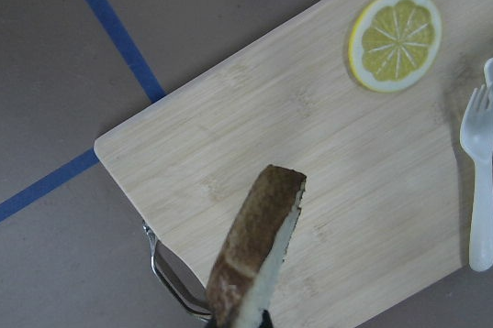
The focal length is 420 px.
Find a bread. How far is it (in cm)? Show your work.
Pixel: (244, 273)
Edge pixels: (212, 269), (273, 285)
Size in pixels = sqrt((273 - 212)^2 + (285 - 269)^2) = 63 px
Real size: about 2.2 cm
Depth = focal length * real size / size in pixels = 420 * 2.2 / 63 = 14.7 cm
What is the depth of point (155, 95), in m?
0.258
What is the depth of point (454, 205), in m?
0.316
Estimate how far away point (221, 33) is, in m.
0.251
